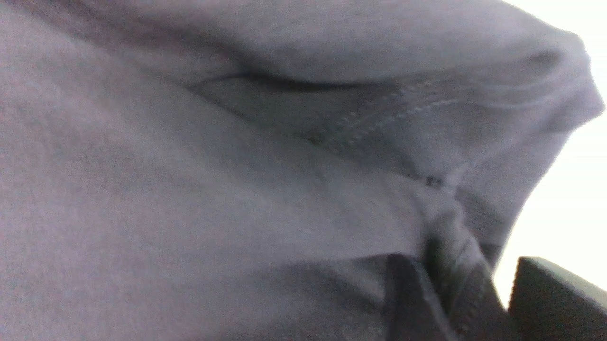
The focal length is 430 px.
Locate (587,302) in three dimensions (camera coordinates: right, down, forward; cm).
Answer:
(5.5, 2.5, 8.7)

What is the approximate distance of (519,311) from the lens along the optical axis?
107 millimetres

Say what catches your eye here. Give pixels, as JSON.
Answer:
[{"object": "shirt", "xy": [189, 189]}]

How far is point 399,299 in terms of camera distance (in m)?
0.091

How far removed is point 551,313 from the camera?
0.092 m

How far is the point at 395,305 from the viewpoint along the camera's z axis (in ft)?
0.294

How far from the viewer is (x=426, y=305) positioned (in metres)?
0.089

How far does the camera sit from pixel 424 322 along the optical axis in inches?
3.26

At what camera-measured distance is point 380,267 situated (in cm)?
12.5

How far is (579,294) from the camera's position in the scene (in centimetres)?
8.9
